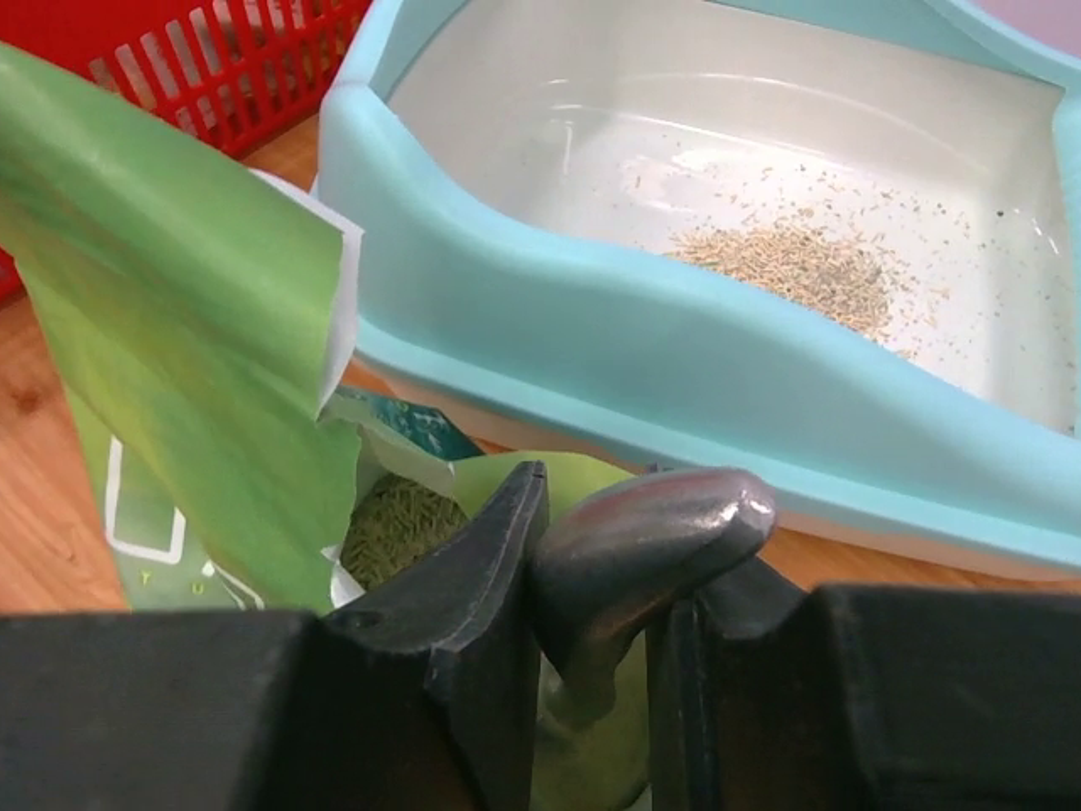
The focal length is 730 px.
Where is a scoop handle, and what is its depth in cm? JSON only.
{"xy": [652, 524], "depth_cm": 7.9}
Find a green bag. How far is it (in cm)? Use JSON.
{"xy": [169, 304], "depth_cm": 10.6}
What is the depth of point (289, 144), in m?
0.50
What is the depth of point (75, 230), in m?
0.10
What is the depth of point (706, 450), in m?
0.30
